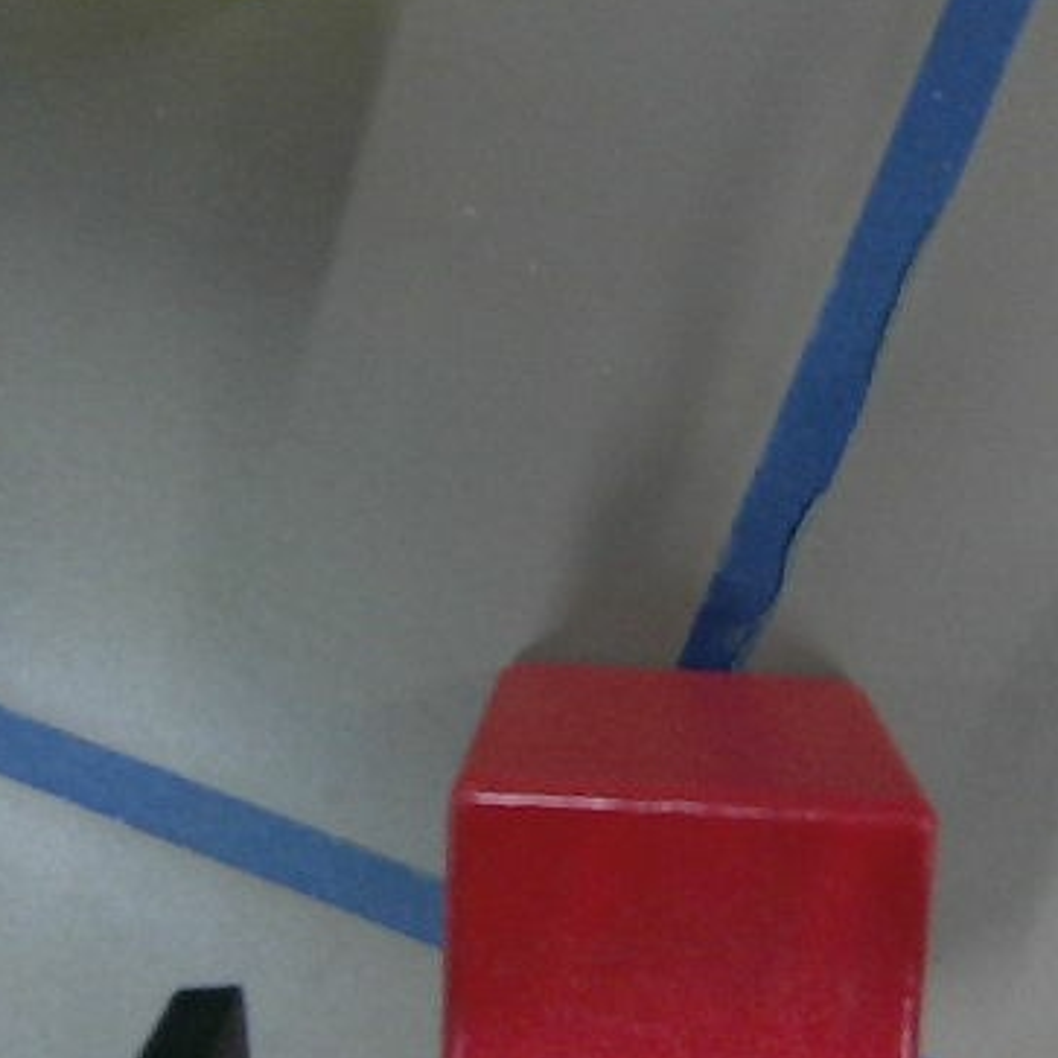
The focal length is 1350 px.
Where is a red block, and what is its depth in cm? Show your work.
Position in the image: (692, 864)
Endpoints: (449, 938), (921, 959)
Apparent span = √((921 − 449)² + (959 − 938)²) = 472 px
Actual span ≈ 4.7 cm
Depth = focal length × actual span ÷ apparent span = 1350 × 4.7 ÷ 472 = 13.4 cm
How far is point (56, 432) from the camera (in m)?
0.18
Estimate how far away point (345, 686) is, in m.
0.19
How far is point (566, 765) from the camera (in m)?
0.14
